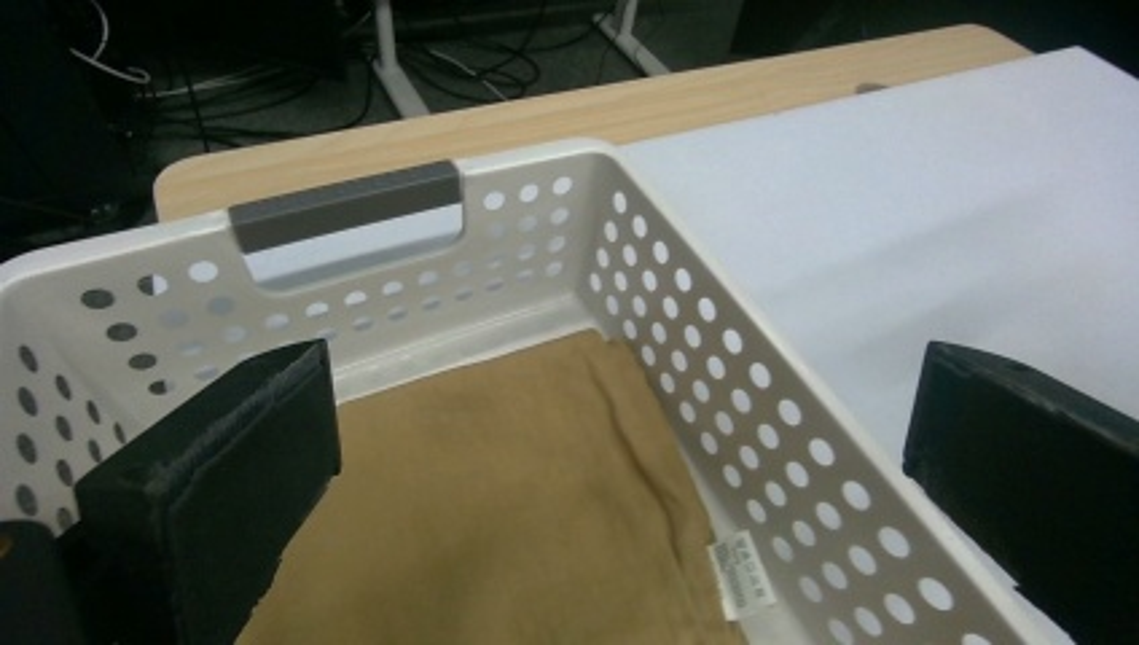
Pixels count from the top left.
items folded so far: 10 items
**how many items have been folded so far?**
10 items

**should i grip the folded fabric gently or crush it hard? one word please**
gently

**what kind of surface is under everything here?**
it's a light wooden table with a white sheet or board on top.

**Give me the width of the grey handle bar at (345, 205), please.**
about 0.014m

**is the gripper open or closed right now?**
it's open, with the two jaws spread wide apart.

